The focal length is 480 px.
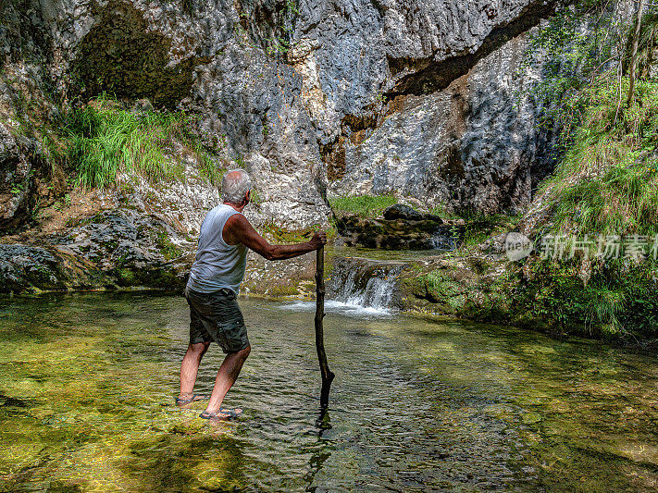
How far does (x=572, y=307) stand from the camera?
698 centimetres

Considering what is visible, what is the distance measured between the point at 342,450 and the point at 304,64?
15.5m

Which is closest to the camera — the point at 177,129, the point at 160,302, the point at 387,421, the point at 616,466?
the point at 616,466

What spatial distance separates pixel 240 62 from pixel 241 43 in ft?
1.70

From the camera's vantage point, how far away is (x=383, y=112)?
1786 cm

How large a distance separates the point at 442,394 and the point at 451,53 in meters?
15.5

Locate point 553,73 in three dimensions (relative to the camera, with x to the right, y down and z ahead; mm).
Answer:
(5031, -3871, 10576)

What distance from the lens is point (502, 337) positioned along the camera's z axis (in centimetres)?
670

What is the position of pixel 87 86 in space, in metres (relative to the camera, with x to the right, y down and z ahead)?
(-5.59, -3.71, 11.22)

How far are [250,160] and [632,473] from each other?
1101 centimetres

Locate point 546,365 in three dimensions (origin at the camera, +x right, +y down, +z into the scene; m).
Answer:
(2.41, 1.32, 5.25)

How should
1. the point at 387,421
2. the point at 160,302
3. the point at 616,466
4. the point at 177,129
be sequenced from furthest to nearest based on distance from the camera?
the point at 177,129 → the point at 160,302 → the point at 387,421 → the point at 616,466

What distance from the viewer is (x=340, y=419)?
141 inches

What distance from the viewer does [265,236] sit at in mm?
11243

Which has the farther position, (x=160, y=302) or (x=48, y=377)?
(x=160, y=302)

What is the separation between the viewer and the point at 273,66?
13064mm

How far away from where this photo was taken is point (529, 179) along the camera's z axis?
15392 mm

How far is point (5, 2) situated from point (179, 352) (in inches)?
359

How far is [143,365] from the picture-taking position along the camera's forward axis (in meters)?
4.70

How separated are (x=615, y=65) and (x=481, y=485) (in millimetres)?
10479

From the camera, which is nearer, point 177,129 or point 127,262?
point 127,262

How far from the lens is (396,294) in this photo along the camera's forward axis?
887cm

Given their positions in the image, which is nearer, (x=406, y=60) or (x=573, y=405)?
(x=573, y=405)
